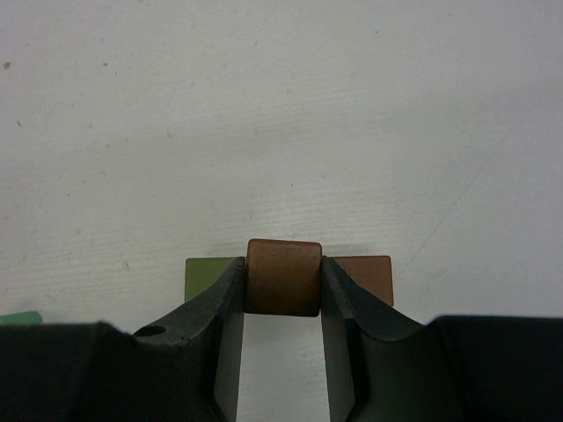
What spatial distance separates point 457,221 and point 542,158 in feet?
0.249

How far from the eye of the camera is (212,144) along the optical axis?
0.235 meters

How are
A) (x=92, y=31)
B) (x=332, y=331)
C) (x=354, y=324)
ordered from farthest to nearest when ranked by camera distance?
(x=92, y=31), (x=332, y=331), (x=354, y=324)

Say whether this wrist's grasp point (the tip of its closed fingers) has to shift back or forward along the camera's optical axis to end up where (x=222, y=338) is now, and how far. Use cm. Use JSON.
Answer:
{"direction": "back", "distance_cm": 6.3}

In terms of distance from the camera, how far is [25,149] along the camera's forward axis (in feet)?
0.762

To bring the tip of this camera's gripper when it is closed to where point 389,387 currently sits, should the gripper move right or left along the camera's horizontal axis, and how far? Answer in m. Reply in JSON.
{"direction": "right", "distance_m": 0.018}

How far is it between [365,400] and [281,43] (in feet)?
0.792

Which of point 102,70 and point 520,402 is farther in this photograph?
point 102,70

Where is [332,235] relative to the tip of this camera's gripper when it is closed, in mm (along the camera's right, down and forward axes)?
(31, -6, 78)

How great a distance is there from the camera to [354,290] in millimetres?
102

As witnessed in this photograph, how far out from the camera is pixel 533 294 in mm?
223

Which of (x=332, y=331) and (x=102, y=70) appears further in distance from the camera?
(x=102, y=70)

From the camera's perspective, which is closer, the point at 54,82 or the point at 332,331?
the point at 332,331

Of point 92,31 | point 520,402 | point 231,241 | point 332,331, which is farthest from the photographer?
point 92,31

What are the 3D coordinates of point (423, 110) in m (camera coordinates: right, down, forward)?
(0.094, -0.074, 0.240)

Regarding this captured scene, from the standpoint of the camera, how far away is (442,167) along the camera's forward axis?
0.235m

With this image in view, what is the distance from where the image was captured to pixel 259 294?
13.3cm

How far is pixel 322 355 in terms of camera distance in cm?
21.6

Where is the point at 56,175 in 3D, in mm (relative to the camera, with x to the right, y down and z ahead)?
(-156, -28, 230)

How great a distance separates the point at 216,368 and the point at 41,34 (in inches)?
11.25

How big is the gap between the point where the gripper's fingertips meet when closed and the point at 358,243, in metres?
0.091

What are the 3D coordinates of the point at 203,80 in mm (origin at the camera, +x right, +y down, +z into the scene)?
(-60, -96, 242)

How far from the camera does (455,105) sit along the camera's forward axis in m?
0.241

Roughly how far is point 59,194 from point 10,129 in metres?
0.059

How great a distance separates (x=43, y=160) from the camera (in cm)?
23.1

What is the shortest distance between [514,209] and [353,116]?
0.126m
